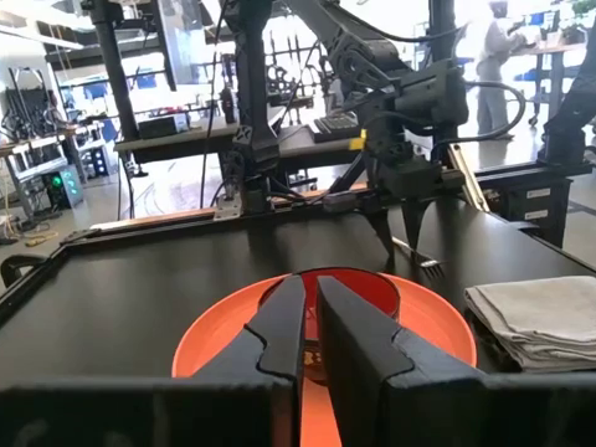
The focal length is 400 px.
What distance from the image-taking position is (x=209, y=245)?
679 mm

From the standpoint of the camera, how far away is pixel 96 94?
489.4 centimetres

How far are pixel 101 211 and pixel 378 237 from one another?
402.8 cm

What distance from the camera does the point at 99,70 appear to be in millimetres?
4904

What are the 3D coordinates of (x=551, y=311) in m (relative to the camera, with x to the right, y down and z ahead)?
(0.226, 0.079, 0.369)

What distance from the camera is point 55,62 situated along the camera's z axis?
15.271 ft

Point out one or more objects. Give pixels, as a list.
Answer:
- plate [420, 325]

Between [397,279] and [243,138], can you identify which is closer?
[397,279]

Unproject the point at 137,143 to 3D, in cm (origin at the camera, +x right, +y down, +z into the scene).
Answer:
(-47.0, -23.3, 114.5)

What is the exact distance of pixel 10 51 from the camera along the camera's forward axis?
4.37 metres

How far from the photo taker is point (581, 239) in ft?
7.87

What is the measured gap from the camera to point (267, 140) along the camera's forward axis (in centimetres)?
70.5

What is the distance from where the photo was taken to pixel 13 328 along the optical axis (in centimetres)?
49.8

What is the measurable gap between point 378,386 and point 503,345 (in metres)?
0.34

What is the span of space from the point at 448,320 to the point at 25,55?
567.6 centimetres

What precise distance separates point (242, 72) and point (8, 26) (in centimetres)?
536.5

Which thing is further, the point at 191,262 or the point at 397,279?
the point at 191,262

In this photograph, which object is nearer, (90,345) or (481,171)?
(90,345)
